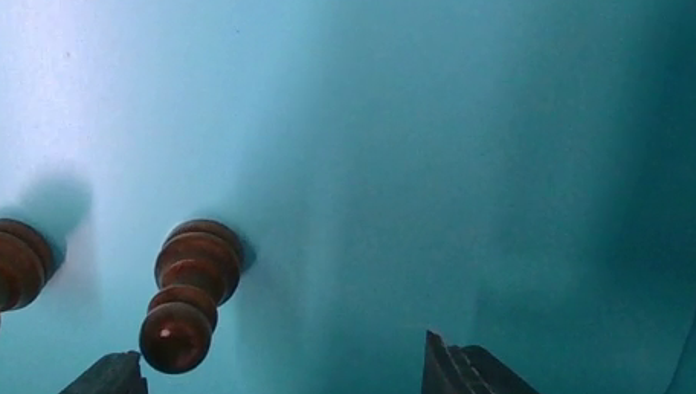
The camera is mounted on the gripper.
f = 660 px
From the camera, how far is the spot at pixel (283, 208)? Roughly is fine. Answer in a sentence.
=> The depth is 115 millimeters.
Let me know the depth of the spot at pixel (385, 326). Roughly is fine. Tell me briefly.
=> 127 millimeters, roughly.
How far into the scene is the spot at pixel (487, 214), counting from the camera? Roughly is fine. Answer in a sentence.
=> It's about 117 millimeters away.
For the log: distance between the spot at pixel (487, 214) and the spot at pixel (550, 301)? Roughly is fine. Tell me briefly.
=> Straight line: 22 millimeters.
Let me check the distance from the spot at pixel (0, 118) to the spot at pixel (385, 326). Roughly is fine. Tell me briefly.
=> About 79 millimeters, straight-line.
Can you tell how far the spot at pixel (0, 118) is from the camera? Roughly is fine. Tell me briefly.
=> Estimated at 106 millimeters.
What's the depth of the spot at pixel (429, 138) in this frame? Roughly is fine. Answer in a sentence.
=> The camera is 110 millimeters from the spot at pixel (429, 138).
